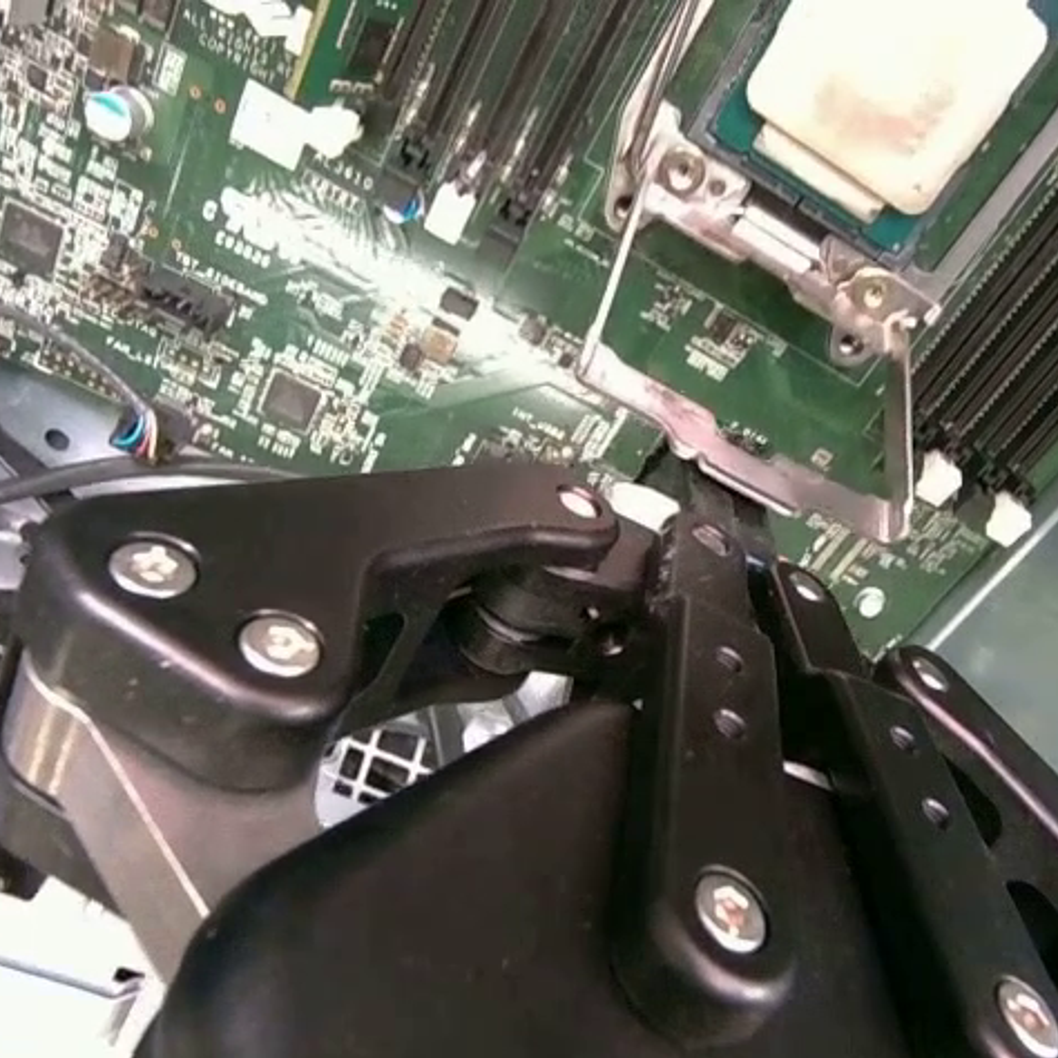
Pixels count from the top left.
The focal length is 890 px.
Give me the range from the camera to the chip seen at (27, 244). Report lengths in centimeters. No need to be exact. Roughly 18 centimeters
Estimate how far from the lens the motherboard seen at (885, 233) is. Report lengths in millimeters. Roughly 174 millimeters
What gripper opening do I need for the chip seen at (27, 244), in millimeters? Roughly 12 millimeters
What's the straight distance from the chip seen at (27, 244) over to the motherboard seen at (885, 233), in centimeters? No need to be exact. Roughly 17 centimeters
